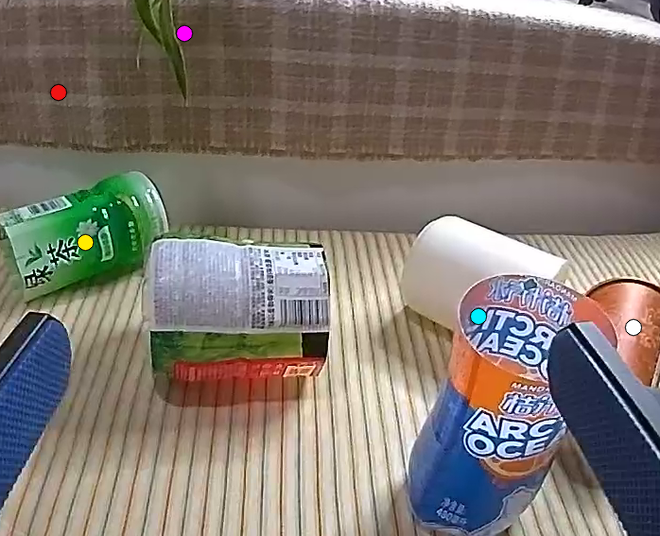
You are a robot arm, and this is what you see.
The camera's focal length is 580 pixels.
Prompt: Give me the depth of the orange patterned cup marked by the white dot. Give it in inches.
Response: 12.4 inches

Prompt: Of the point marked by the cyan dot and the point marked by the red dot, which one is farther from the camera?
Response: the point marked by the red dot

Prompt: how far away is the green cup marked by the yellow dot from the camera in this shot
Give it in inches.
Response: 14.4 inches

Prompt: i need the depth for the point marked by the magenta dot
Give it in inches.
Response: 15.6 inches

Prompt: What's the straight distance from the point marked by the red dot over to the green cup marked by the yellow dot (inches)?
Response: 5.4 inches

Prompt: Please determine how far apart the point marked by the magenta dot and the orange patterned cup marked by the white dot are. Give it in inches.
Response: 14.5 inches

